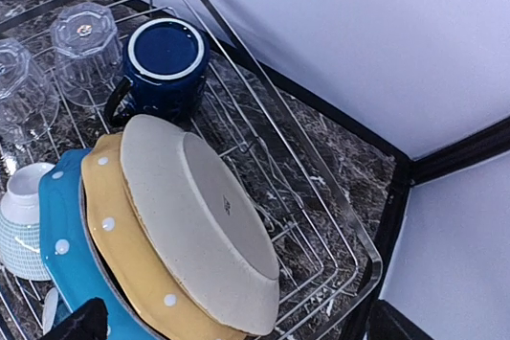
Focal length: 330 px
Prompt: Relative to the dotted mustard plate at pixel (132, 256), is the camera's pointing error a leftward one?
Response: no

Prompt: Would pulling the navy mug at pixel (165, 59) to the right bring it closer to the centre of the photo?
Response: yes

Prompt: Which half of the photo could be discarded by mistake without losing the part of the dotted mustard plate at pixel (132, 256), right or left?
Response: right

